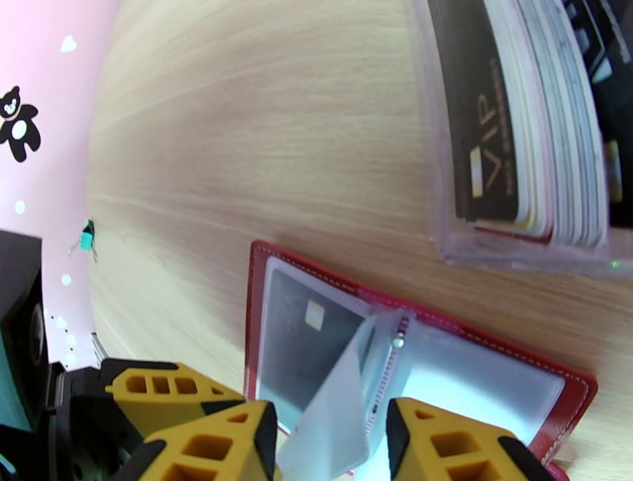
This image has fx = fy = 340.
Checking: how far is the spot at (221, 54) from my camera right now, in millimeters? about 173 mm
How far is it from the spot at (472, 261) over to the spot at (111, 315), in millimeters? about 447 mm
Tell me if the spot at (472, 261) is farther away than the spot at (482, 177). yes
